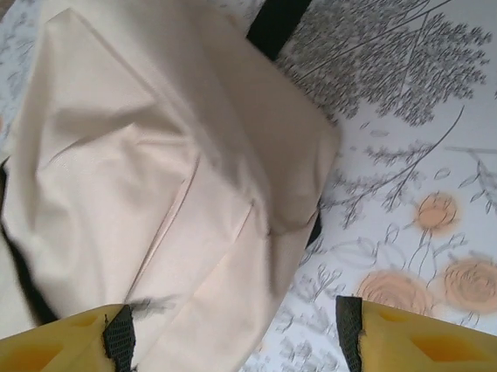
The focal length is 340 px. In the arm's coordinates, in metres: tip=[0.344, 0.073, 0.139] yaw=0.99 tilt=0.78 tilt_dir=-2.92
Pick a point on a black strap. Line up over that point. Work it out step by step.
Black strap: pixel (283, 10)
Spot straight below the gripper: (362, 260)
Offset right in the picture ≈ -0.041 m
Offset up in the picture ≈ 0.163 m
Picture right, in the arm's axes = (cos(yaw), sin(yaw)) = (cos(0.99), sin(0.99)) = (0.549, 0.836)
Picture up, in the arm's axes = (-sin(yaw), cos(yaw)) = (-0.836, 0.549)
Move = offset right × picture right + offset up × picture up = -0.041 × (0.549, 0.836) + 0.163 × (-0.836, 0.549) = (-0.159, 0.055) m
Goal = tip + move = (0.344, 0.073) + (-0.159, 0.055) = (0.185, 0.128) m
Length of the move = √((-0.159)² + 0.055²) = 0.168 m
Lined up already (within 0.02 m)? 0.168 ≥ 0.02, so no
